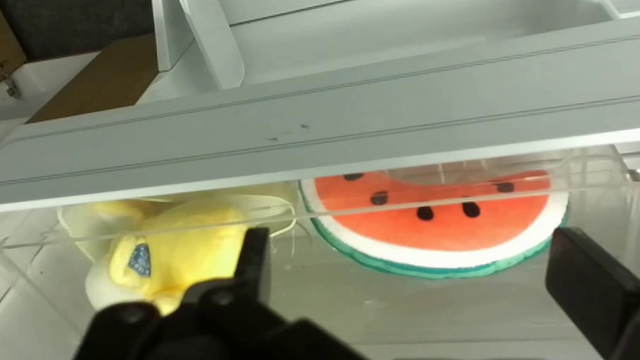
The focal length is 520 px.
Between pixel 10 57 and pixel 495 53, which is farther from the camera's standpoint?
pixel 10 57

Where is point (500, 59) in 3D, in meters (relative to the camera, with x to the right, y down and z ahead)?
(0.084, -0.056, 0.245)

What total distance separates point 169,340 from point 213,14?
1.726 ft

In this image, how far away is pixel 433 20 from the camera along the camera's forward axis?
58.3 centimetres

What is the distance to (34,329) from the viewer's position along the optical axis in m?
0.346

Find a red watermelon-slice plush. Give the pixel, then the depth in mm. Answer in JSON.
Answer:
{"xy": [431, 221], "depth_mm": 255}

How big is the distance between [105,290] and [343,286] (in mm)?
166

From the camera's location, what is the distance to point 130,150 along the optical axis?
0.272 m

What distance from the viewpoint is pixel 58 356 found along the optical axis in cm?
36.3

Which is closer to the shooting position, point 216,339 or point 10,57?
point 216,339

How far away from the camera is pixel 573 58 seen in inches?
9.04

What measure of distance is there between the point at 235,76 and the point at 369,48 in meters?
0.163

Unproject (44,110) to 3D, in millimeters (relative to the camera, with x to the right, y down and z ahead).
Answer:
(-695, -175, 1287)

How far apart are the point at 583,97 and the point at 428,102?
61 mm

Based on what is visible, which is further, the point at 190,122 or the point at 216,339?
the point at 190,122

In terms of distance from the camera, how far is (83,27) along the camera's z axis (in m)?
1.630

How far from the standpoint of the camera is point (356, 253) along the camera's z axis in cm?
26.7

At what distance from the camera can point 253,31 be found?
62.0cm
